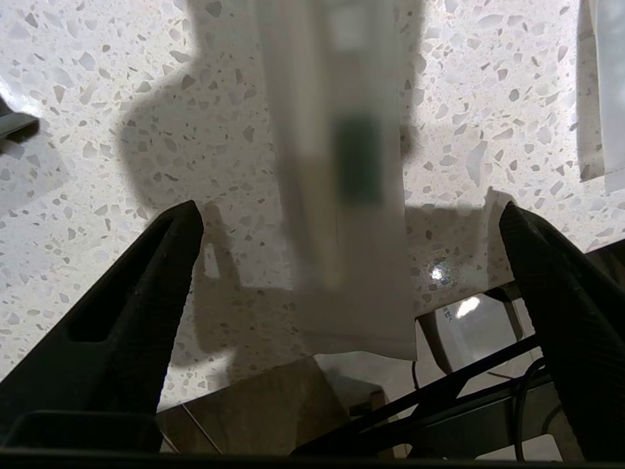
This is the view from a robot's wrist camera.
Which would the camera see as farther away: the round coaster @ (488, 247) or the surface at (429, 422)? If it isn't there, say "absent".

absent

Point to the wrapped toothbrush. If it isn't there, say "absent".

(336, 163)

